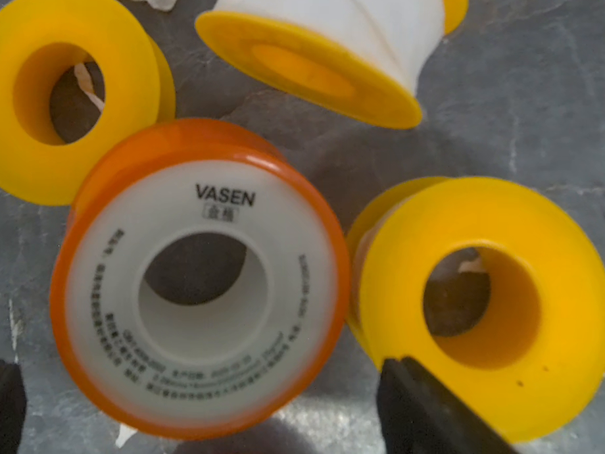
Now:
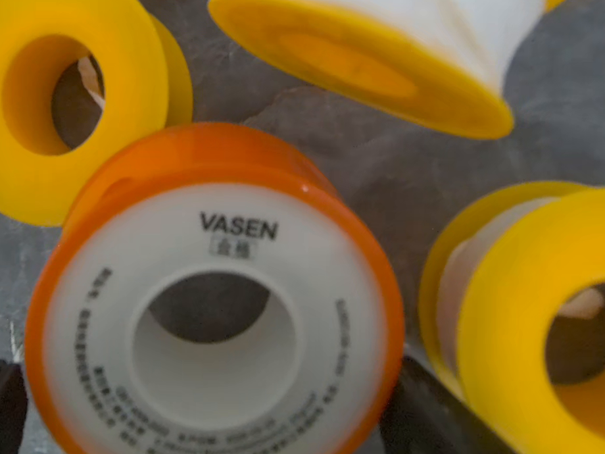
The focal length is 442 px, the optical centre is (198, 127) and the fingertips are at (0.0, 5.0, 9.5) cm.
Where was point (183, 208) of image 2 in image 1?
[182, 180]
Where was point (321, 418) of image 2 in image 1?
[286, 353]
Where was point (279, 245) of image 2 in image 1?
[256, 210]
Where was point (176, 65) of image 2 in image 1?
[164, 71]
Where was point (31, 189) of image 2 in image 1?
[41, 174]
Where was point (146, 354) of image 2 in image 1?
[148, 304]
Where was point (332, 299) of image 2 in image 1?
[296, 254]
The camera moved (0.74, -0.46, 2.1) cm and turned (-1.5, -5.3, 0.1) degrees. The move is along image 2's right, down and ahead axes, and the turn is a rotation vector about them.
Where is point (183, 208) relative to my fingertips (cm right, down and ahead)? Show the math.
Same point in image 1: (182, 180)
Lens distortion: small
Without the rotation = (182, 180) rotated by (1.5, 5.3, -0.1) degrees = (223, 168)
Disparity in x = 223 − 183 = 40 px
Pixels from centre = 223 − 198 = 25 px
Depth = (focal length × move right − pixels from centre × move ahead) ÷ disparity = (442 × 0.74 − 25 × 2.1) ÷ 40 = (327.08 − 52.5) ÷ 40 = 274.58 ÷ 40 = 6.9 cm
Right of the camera = (x − centre x) × depth ÷ focal length = (183 − 198) × 6.9 ÷ 442 = -0.2 cm
Down from the camera = (y − centre y) × depth ÷ focal length = (208 − 127) × 6.9 ÷ 442 = 1.3 cm
Offset = (right, down, depth) − fingertips = (-0.2, 1.3, 6.9) − (0.0, 5.0, 9.5) = (-0.2, -3.7, -2.6) cm
Is that point where the fingertips would close? no
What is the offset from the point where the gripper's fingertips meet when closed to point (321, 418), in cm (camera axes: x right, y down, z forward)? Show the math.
Same point in image 1: (286, 353)
Lens distortion: small
Without the rotation = (286, 353) rotated by (1.5, 5.3, -0.1) degrees = (328, 343)
Disparity in y = 343 − 418 = -75 px
Pixels from centre = 343 − 127 = 216 px
Depth = (focal length × move down − pixels from centre × move ahead) ÷ disparity = (442 × (-0.46) − 216 × 2.1) ÷ (-75) = (-203.32 − 453.6) ÷ (-75) = -656.92 ÷ (-75) = 8.8 cm
Right of the camera ≈ 2.4 cm
Down from the camera ≈ 5.4 cm
Offset = (right, down, depth) − fingertips = (2.4, 5.4, 8.8) − (0.0, 5.0, 9.5) = (2.4, 0.4, -0.7) cm
Is that point where the fingertips would close? maybe
